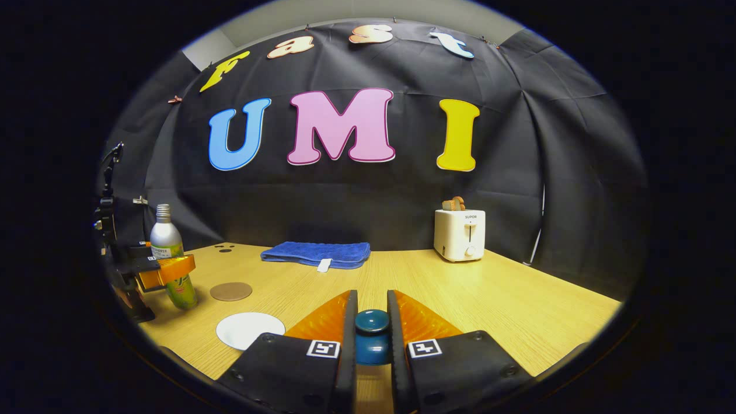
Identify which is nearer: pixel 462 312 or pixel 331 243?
pixel 462 312

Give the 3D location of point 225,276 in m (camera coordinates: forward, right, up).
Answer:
(0.346, -0.370, -0.200)

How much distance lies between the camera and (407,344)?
6.1 centimetres

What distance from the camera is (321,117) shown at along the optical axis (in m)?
0.568

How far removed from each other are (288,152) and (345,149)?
0.207 metres

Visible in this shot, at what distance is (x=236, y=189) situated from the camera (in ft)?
2.024

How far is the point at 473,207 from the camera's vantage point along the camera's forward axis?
0.635m

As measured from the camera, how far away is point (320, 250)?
2.060ft

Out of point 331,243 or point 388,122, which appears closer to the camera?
point 388,122

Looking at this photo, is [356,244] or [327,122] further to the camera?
[356,244]

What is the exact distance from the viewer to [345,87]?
21.54 inches

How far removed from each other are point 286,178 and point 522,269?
0.817 meters

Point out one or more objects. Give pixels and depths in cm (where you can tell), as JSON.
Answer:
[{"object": "round brown coaster", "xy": [230, 292], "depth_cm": 27.0}, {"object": "white disc", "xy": [250, 331]}, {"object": "teacup lid", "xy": [372, 335], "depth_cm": 8.8}]

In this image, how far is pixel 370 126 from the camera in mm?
583

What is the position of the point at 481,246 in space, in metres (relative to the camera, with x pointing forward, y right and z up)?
(0.466, 0.335, -0.129)

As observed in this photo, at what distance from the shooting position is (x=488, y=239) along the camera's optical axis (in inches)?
24.03

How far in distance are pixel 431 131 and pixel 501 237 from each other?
0.535 metres

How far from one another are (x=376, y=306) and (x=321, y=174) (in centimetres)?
50.2
